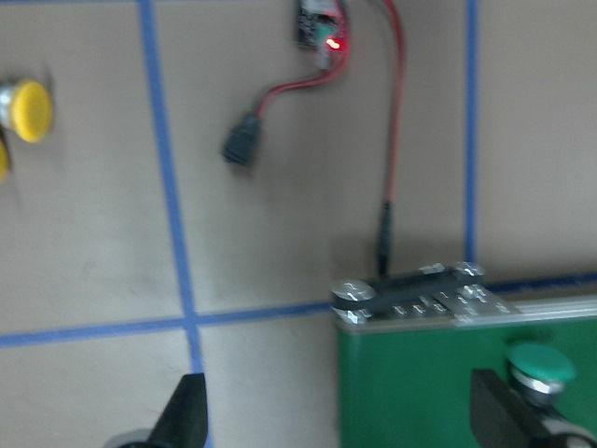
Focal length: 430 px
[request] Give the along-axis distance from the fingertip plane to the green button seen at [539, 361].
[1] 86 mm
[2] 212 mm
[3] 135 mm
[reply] [3] 135 mm
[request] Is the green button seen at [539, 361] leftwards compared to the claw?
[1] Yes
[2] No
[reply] [2] No
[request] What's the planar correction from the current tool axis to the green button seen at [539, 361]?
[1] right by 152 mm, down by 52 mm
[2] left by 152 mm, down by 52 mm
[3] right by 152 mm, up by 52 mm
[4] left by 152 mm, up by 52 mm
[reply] [1] right by 152 mm, down by 52 mm
